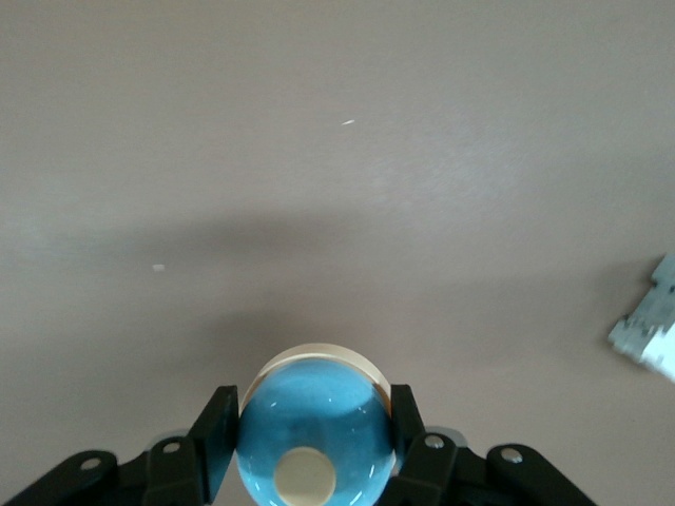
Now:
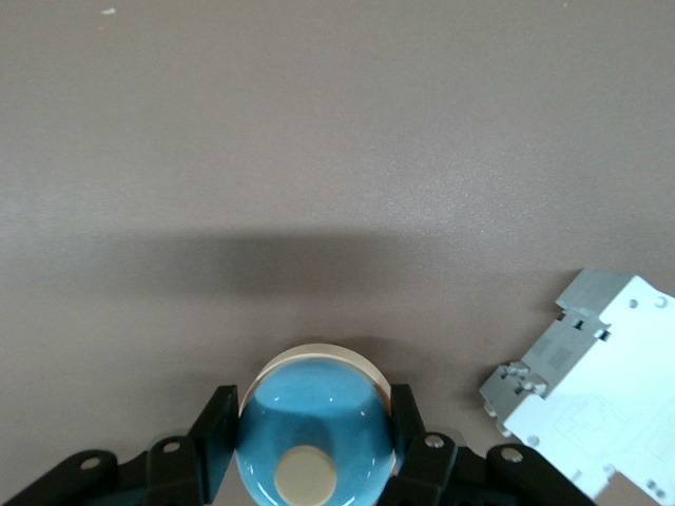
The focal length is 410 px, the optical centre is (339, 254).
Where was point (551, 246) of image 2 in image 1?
[646, 242]
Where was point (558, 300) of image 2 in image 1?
[653, 275]
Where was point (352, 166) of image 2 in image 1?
[521, 208]
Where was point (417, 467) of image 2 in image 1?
on the gripper
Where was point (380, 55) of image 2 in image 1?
[533, 136]
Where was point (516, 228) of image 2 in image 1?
[624, 234]
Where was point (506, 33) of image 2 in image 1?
[611, 114]
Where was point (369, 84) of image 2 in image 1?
[528, 155]
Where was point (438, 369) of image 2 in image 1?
[583, 326]
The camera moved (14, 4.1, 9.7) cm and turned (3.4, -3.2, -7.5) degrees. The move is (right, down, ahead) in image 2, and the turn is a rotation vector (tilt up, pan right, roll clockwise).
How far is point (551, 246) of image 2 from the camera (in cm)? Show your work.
Match in image 1: (646, 242)
Lens distortion: small
Without the rotation = (646, 242) rotated by (-3.4, 3.2, 7.5) degrees = (682, 310)
Shift in x = 682 - 551 = 131 px
Pixels from centre = 682 - 339 = 343 px
Depth = (focal length * move right - pixels from centre * move ahead) / shift = (410 * 14 - 343 * 9.7) / 131 = (5740 - 3327.1) / 131 = 2412.9 / 131 = 18.4 cm
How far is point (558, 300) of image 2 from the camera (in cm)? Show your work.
Match in image 1: (653, 275)
Lens distortion: small
Without the rotation = (653, 275) rotated by (-3.4, 3.2, 7.5) degrees = (686, 346)
Shift in x = 686 - 558 = 128 px
Pixels from centre = 686 - 339 = 347 px
Depth = (focal length * move right - pixels from centre * move ahead) / shift = (410 * 14 - 347 * 9.7) / 128 = (5740 - 3365.9) / 128 = 2374.1 / 128 = 18.5 cm
